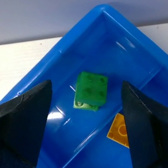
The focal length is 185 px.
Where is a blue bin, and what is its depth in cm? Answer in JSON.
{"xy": [61, 47], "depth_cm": 18.6}
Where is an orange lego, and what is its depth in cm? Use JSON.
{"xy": [119, 130], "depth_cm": 22.0}
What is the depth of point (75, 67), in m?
0.254
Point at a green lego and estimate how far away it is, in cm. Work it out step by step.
Pixel: (92, 90)
Opposite edges: (76, 86), (106, 91)
Span in the image = √((106 - 76)² + (91 - 86)²) = 30 px
Physical span ≈ 3.8 cm
Distance from the camera = focal length × physical span / span in the image = 185 × 3.8 / 30 = 23.4 cm
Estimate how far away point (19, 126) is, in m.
0.088
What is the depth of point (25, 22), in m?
0.229
